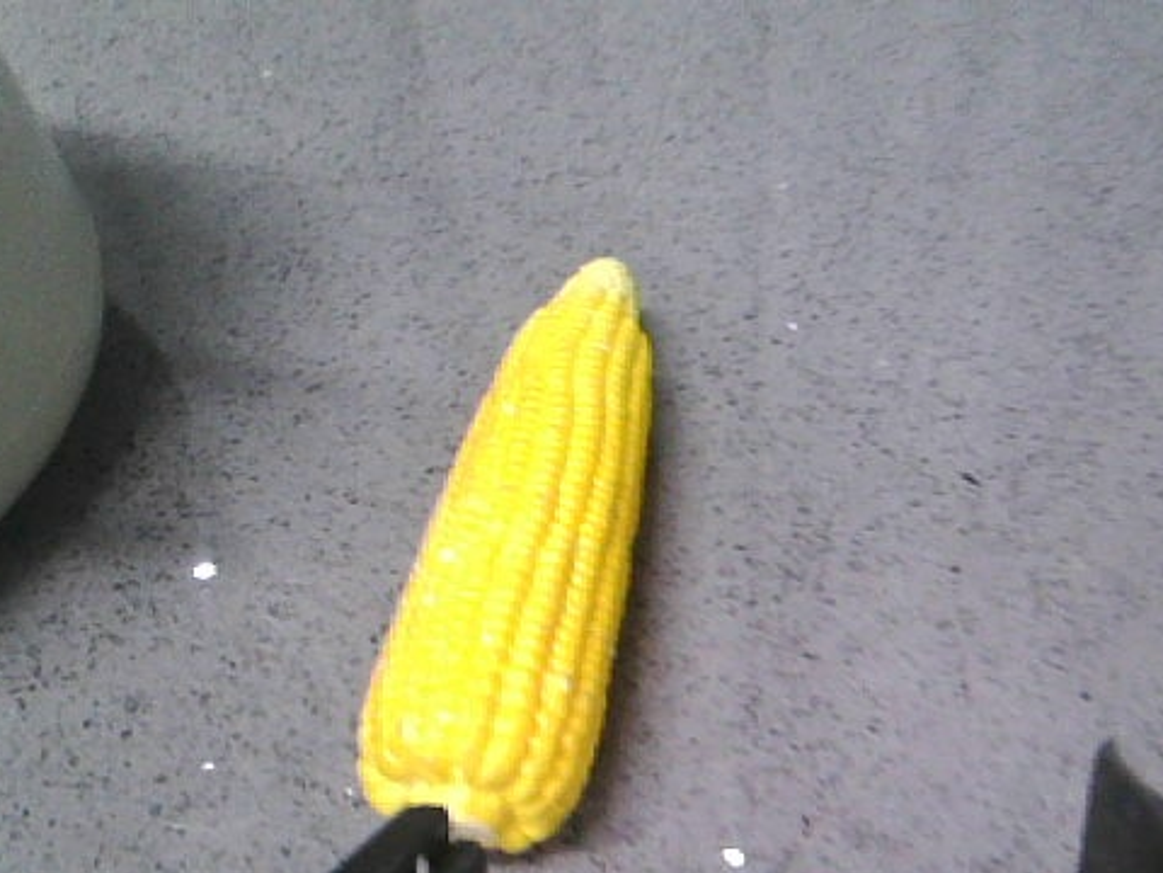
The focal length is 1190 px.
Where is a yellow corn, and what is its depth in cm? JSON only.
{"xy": [480, 721], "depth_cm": 24.5}
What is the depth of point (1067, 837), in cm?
28.1
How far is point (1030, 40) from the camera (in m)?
0.493
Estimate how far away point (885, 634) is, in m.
0.314
